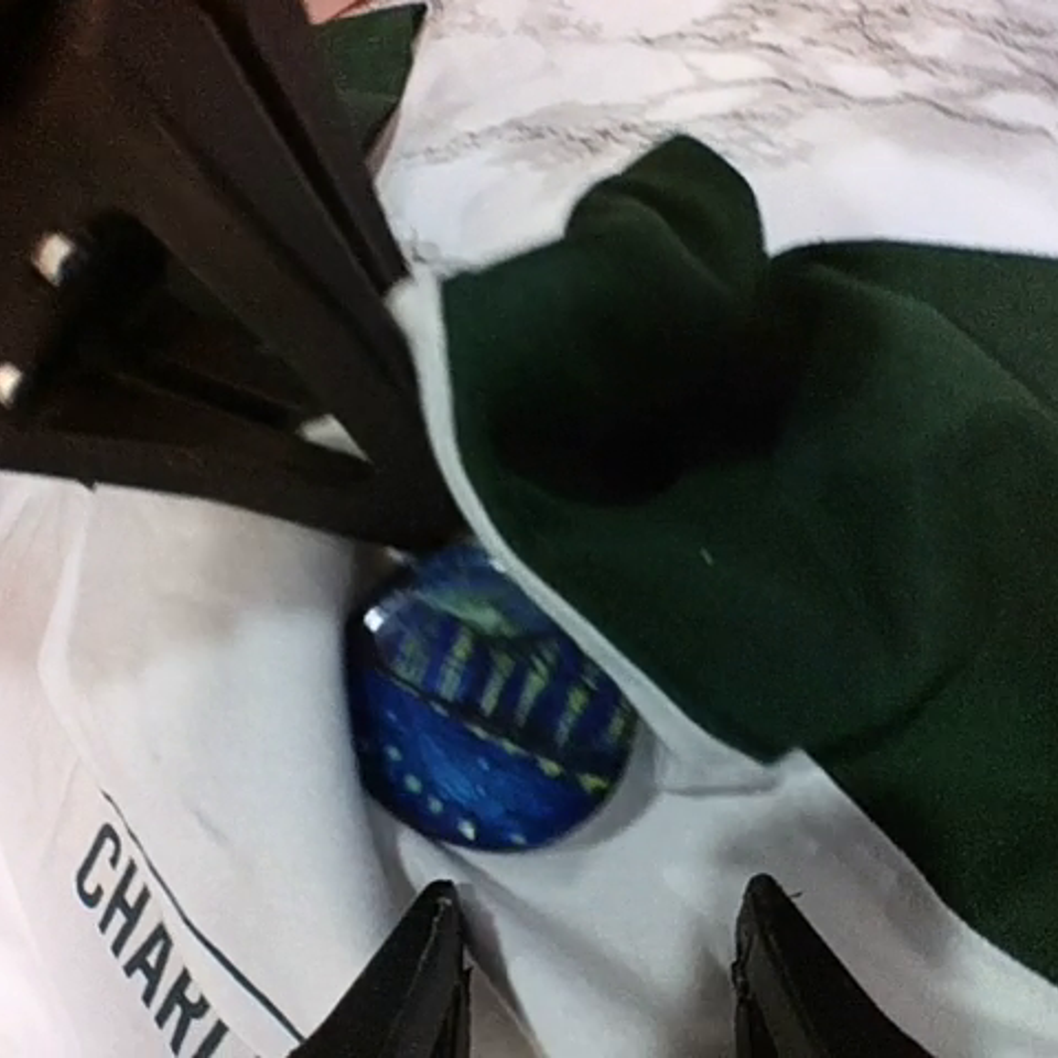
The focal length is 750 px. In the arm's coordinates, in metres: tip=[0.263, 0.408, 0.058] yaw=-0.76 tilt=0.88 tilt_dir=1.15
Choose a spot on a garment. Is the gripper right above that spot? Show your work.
Garment: pixel (922, 516)
Where the gripper would land: (636, 901)
Error right in the image ≈ 0.049 m
Error up in the image ≈ 0.053 m
Image right, in the arm's axes = (cos(yaw), sin(yaw)) = (cos(-0.76), sin(-0.76)) = (0.725, -0.689)
Image up, in the arm's axes = (-sin(yaw), cos(yaw)) = (0.689, 0.725)
Move = error right · image right + error up · image up = 0.049 · (0.725, -0.689) + 0.053 · (0.689, 0.725) = (0.072, 0.005) m
Target = tip + move = (0.263, 0.408) + (0.072, 0.005) = (0.335, 0.413) m
Distance to move = √(0.072² + 0.005²) = 0.072 m
Lined up (within 0.02 m)? 0.072 ≥ 0.02, so no
